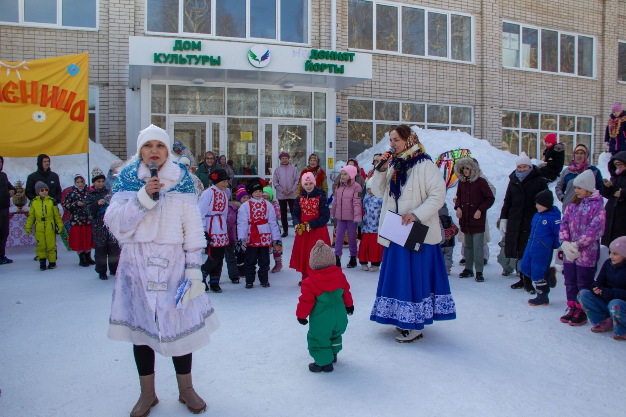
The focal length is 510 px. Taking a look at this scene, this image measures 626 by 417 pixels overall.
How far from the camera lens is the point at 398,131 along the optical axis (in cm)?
470

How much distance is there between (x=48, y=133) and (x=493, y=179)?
374 inches

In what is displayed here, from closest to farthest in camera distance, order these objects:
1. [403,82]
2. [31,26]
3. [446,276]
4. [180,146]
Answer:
[446,276] < [180,146] < [31,26] < [403,82]

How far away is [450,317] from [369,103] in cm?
1237

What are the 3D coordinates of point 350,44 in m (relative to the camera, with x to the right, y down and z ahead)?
(1.17, -5.06, 15.84)

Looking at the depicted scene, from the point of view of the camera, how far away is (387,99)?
16.4 m

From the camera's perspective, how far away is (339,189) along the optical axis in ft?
26.8

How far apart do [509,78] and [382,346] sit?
16.1 m

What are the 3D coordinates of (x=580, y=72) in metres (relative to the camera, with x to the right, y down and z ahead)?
(10.29, -5.23, 19.77)

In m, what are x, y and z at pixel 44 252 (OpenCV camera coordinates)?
(-4.32, 0.70, 8.24)

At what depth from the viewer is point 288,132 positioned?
557 inches

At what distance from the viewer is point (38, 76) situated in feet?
33.5

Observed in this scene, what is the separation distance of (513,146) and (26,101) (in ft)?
50.8

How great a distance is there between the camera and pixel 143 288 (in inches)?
124

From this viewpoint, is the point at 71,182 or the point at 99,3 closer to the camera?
the point at 71,182

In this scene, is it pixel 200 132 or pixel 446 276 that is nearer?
pixel 446 276

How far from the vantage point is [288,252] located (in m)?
9.47

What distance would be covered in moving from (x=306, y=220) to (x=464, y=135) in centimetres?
938

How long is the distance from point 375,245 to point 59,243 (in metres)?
6.78

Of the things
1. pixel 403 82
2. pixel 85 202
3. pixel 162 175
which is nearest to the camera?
pixel 162 175

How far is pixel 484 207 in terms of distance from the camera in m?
7.36

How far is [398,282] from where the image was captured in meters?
4.61

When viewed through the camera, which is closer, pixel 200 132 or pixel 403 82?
pixel 200 132
